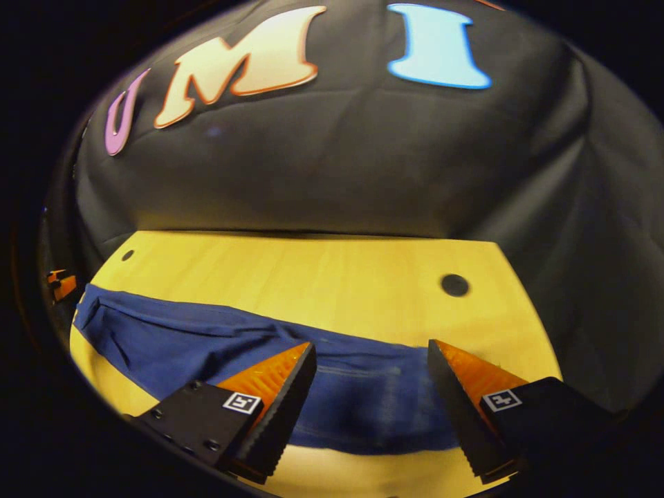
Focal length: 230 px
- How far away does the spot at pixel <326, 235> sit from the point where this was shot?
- About 448 mm.
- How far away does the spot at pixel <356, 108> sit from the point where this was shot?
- About 278 mm.
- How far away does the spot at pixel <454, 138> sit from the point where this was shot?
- About 279 mm.
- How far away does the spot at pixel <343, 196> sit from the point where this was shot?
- About 390 mm.
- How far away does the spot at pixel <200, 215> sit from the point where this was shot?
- About 460 mm.
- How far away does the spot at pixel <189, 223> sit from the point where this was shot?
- About 484 mm.
